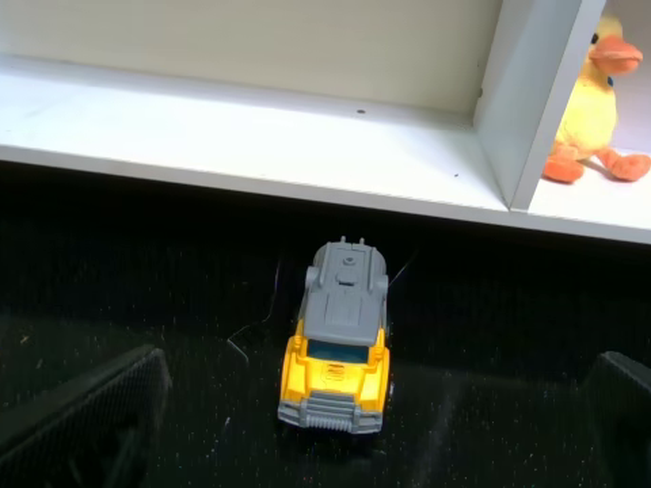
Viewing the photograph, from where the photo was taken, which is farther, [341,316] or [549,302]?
[549,302]

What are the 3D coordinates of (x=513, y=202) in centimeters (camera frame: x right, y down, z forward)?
(12.8, -2.8, 29.1)

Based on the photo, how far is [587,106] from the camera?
321 mm

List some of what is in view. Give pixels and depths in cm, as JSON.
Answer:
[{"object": "toy truck", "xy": [335, 338], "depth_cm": 22.8}, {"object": "shelf", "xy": [198, 122], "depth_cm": 36.7}]

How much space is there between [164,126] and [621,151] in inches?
16.02

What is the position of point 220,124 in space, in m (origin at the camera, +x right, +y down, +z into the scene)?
(-0.086, -0.099, 0.368)

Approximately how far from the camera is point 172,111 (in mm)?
382

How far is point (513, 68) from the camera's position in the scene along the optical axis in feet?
1.077

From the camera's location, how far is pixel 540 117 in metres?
0.264

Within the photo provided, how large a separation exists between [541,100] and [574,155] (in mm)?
86

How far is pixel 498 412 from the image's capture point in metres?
0.269

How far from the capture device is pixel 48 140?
0.317m

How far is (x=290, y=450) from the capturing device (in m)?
0.242

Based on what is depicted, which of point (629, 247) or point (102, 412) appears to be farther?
point (629, 247)

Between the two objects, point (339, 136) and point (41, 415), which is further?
point (339, 136)

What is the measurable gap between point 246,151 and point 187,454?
20.4 cm

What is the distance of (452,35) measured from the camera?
16.23 inches

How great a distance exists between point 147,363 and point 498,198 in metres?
0.272
